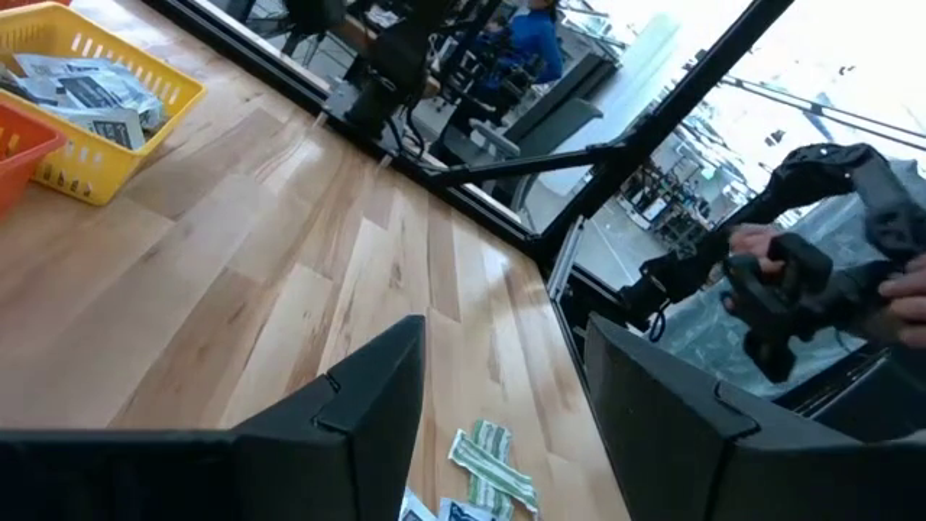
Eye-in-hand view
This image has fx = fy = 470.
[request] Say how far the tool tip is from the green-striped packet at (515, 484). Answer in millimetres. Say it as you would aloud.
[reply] Two hundred ninety-three millimetres
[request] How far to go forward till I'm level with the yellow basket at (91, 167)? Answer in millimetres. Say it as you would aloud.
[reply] One hundred ninety-three millimetres
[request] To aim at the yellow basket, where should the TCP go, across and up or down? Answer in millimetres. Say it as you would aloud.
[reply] Two hundred forty-three millimetres left; fourteen millimetres up
